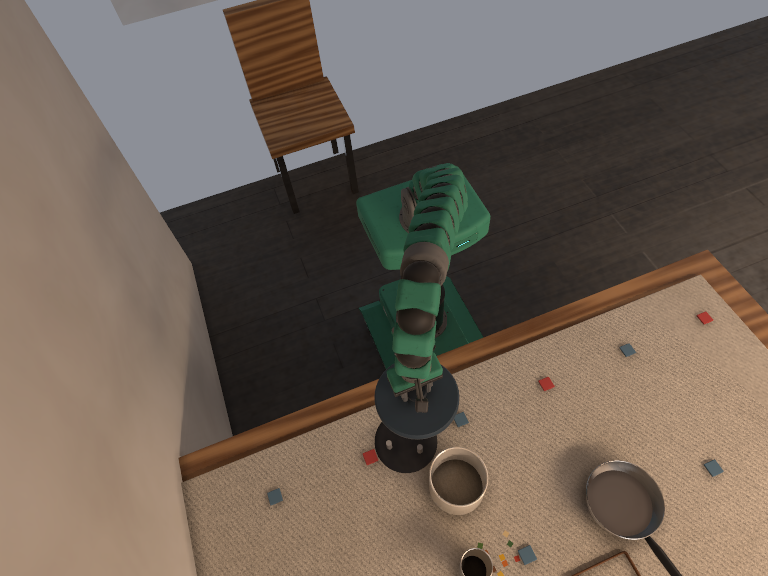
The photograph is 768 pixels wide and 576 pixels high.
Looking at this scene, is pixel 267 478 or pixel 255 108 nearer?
pixel 267 478

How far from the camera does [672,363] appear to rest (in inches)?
63.03

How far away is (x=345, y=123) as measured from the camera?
8.828ft

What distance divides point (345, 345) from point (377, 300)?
0.955 ft

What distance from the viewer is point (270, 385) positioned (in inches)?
97.92

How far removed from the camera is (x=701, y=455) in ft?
4.768

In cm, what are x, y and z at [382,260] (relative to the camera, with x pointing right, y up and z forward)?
(-0.5, 8.7, 169.8)

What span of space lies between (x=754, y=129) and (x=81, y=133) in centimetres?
352.0

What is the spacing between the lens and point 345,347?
2568 millimetres

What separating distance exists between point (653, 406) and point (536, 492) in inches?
17.04

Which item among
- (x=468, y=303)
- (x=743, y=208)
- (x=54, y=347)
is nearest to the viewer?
(x=54, y=347)

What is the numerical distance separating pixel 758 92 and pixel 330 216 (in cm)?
278.6

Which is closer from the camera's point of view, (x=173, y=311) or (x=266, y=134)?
(x=173, y=311)

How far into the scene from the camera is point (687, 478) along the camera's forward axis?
1.424m

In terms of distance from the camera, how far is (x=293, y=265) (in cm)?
285.3

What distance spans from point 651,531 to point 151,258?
1887 millimetres

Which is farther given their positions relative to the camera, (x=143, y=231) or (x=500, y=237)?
(x=500, y=237)

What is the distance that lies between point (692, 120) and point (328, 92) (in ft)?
7.240

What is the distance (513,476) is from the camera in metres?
1.456

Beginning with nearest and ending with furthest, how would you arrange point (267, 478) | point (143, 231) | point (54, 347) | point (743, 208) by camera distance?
point (54, 347), point (267, 478), point (143, 231), point (743, 208)

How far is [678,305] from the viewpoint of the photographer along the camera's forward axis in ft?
5.593

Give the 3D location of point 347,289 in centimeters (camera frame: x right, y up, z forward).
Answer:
(-18.8, -0.8, 274.8)

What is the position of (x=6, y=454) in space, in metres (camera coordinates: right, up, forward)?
(-0.570, -0.251, 0.808)
